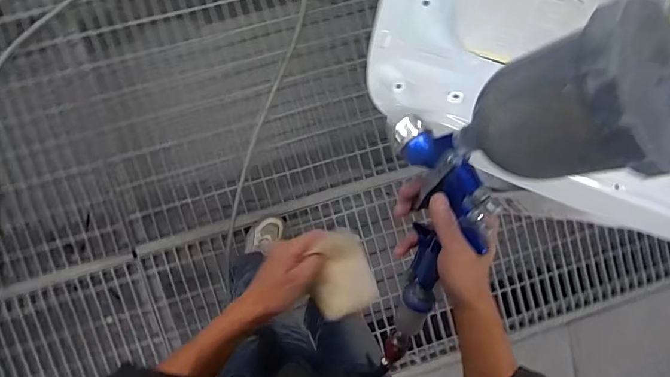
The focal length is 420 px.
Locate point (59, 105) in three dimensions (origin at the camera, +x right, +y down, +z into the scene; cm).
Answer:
(-87.5, -26.3, 133.5)

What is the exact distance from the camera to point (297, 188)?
1449mm

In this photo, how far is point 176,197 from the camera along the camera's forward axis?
1396 mm

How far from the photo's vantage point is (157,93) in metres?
1.372

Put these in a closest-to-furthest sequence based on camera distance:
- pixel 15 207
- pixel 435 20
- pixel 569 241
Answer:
pixel 435 20 < pixel 15 207 < pixel 569 241

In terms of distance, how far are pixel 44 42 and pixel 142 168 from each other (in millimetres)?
489

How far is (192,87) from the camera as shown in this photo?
139.0cm

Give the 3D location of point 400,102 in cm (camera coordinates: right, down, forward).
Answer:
(12.7, -16.7, 81.7)

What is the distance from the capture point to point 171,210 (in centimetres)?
139.7

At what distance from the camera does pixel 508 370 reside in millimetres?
407

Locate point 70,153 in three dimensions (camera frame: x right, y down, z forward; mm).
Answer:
(-839, -111, 1335)

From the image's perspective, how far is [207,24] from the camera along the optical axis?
138.1 cm

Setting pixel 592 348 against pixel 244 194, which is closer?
pixel 244 194

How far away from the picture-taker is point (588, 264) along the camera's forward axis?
1544 mm

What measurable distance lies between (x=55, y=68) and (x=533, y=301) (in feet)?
5.908

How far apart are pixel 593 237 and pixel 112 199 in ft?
5.514

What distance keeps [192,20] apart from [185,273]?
834 millimetres

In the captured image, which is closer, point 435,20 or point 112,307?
point 435,20

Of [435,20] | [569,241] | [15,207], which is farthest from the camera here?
[569,241]

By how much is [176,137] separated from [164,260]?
1.343ft

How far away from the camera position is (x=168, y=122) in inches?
54.53

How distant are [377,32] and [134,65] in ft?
3.009
